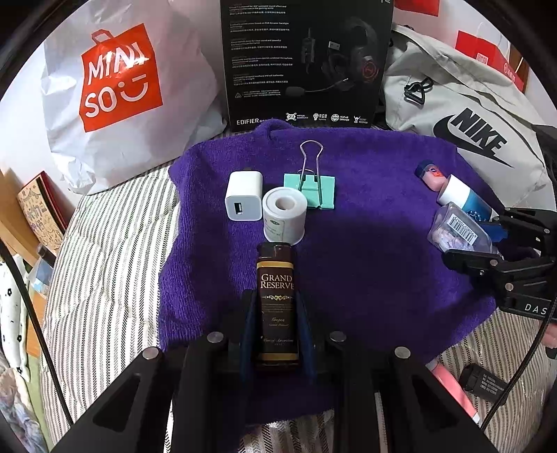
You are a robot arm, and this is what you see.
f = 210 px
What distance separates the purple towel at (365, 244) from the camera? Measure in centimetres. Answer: 15.1 centimetres
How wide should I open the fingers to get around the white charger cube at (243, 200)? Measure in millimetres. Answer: 25 millimetres
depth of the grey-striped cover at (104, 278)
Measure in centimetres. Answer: 13.9 centimetres
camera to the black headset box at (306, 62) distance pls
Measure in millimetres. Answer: 185 millimetres
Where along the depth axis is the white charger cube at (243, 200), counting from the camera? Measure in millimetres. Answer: 145 millimetres
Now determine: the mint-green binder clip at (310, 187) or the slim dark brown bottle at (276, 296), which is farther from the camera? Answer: the mint-green binder clip
